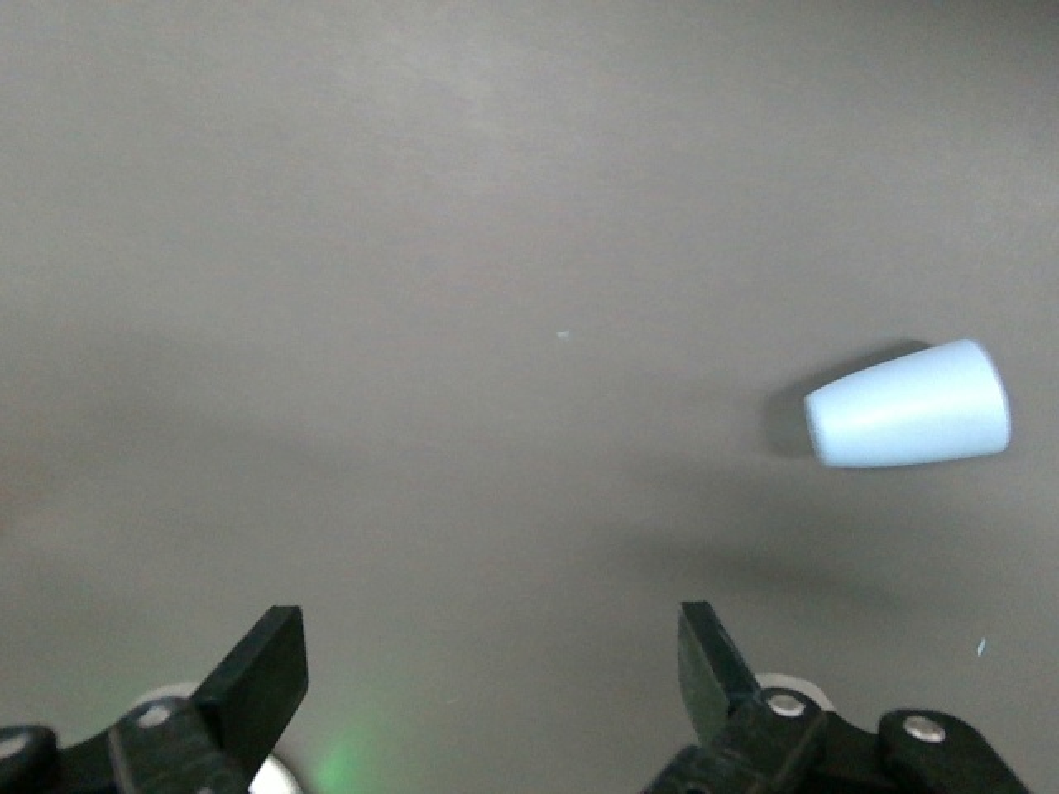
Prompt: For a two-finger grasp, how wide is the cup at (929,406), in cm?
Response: 6.9 centimeters.

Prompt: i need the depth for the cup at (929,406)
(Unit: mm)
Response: 397 millimeters.

